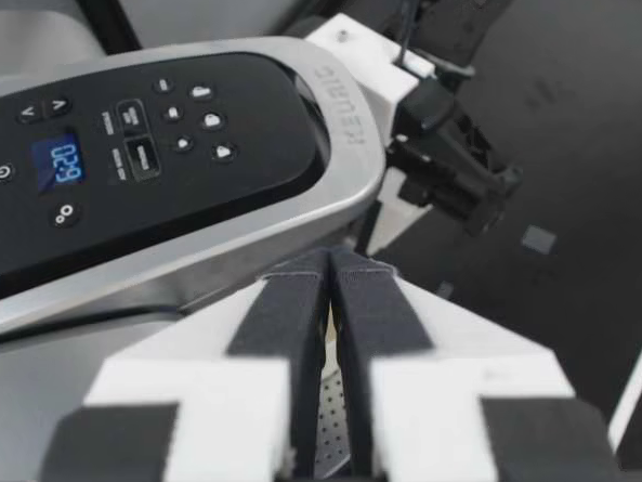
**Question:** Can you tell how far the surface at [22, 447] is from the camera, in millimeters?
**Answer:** Approximately 230 mm

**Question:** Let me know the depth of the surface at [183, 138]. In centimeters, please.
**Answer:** Approximately 26.5 cm

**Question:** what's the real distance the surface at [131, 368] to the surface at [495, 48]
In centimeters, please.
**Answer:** Approximately 64.2 cm

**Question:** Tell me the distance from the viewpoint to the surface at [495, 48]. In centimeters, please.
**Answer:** Approximately 64.9 cm

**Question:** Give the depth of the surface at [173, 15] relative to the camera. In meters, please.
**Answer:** Approximately 0.546 m

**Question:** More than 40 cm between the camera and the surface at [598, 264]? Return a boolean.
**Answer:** True

